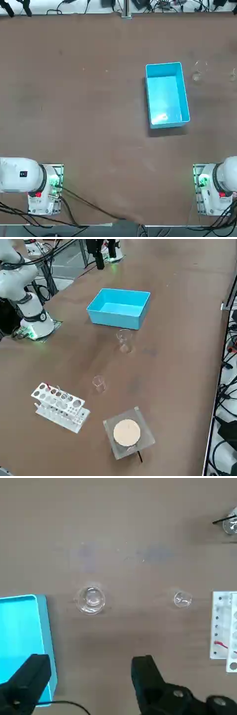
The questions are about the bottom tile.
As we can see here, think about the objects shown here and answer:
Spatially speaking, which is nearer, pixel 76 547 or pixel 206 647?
pixel 76 547

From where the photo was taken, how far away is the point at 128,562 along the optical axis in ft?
1.95

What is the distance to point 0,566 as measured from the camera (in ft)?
1.87

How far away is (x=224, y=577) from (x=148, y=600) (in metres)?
0.25

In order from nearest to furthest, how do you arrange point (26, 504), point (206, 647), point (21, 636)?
point (26, 504) < point (21, 636) < point (206, 647)

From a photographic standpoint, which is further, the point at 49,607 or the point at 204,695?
the point at 204,695

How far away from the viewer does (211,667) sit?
651 millimetres

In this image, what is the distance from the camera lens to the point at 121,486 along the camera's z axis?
1.866 feet

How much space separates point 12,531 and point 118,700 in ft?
2.13

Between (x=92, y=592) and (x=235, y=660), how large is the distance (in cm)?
45.2

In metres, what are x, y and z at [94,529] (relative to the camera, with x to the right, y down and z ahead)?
(-0.073, -0.204, 0.577)

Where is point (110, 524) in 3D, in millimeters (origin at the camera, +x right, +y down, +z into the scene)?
(-24, -219, 579)

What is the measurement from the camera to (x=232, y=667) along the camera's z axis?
1.830 feet

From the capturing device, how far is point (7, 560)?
22.40 inches

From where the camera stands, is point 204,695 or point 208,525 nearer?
point 208,525

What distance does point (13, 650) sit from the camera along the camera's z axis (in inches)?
23.64

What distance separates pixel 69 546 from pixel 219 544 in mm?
459

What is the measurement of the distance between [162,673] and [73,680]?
298 millimetres

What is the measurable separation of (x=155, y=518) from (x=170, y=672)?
496 millimetres

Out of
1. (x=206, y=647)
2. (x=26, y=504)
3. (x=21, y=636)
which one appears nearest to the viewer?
(x=26, y=504)

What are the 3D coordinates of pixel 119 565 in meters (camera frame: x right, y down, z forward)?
(0.003, -0.095, 0.594)

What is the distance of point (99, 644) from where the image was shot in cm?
61.7

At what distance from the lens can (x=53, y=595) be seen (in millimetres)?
590
